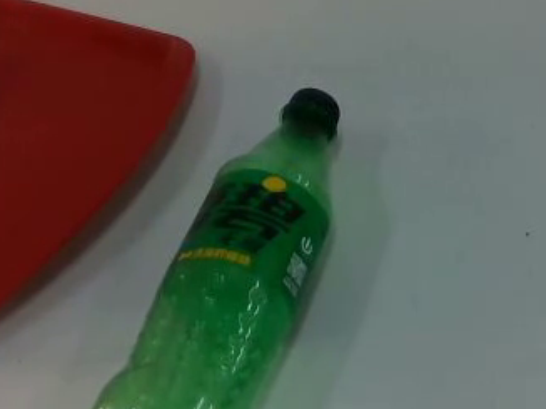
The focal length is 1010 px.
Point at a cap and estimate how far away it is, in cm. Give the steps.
Pixel: (311, 106)
Opposite edges: (289, 100), (337, 120)
Apparent size = √((337 - 289)² + (120 - 100)²) = 52 px
Real size ≈ 2.8 cm
Distance from the camera = focal length × real size / apparent size = 1010 × 2.8 / 52 = 54.4 cm
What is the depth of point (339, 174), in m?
0.56
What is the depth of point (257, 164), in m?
0.49
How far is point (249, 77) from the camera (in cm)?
62.5
